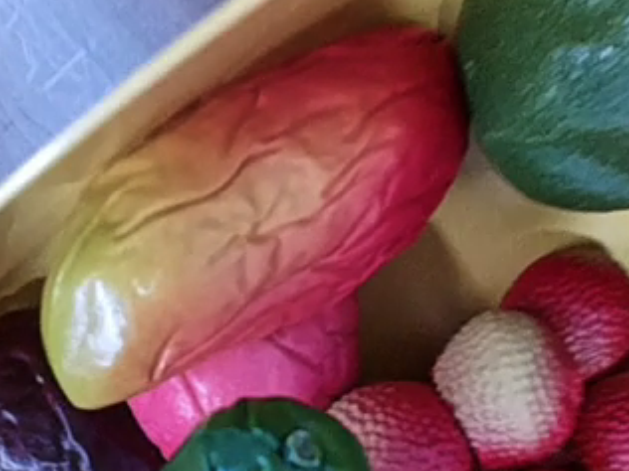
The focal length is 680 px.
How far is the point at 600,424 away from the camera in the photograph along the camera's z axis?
0.147 metres

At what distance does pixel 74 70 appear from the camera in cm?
18.4

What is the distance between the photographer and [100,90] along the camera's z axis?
0.185 m

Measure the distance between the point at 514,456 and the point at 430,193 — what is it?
61mm

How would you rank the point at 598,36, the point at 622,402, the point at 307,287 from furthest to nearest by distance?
1. the point at 622,402
2. the point at 307,287
3. the point at 598,36

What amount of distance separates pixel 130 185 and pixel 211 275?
2.2cm

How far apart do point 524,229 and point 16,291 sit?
0.159 meters

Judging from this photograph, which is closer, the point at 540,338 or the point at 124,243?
the point at 124,243

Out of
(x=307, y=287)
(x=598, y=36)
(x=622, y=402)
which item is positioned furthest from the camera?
(x=622, y=402)

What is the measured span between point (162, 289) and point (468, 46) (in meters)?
0.080

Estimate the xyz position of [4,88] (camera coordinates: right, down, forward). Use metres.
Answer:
(-0.094, -0.045, 0.187)

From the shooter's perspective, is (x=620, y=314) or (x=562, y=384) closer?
(x=562, y=384)

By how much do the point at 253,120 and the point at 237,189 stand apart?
0.014 metres

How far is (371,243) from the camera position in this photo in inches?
5.15

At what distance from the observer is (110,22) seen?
0.177 m

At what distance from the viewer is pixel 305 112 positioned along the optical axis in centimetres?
12.2

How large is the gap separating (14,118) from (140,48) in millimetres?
48

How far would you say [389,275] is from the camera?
0.199 metres

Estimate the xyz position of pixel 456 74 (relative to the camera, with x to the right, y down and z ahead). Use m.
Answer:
(0.032, -0.035, 0.145)

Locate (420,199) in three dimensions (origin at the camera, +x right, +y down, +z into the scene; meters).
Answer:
(0.022, -0.007, 0.137)

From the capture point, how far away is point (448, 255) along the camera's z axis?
194 millimetres

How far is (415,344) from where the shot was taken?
0.680 ft
